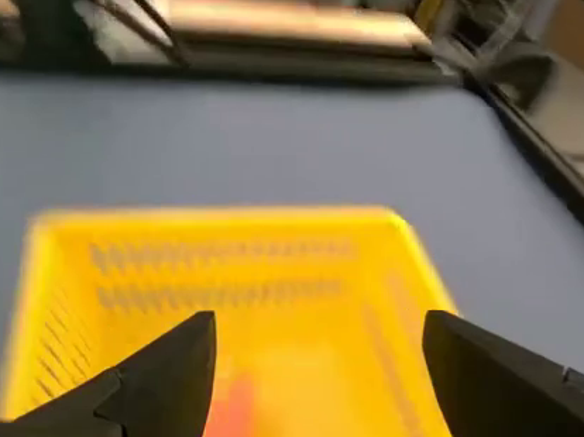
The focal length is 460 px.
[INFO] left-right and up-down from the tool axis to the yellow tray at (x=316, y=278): right by 0.9 centimeters, then down by 3.2 centimeters
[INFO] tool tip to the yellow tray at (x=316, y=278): 10.6 centimeters
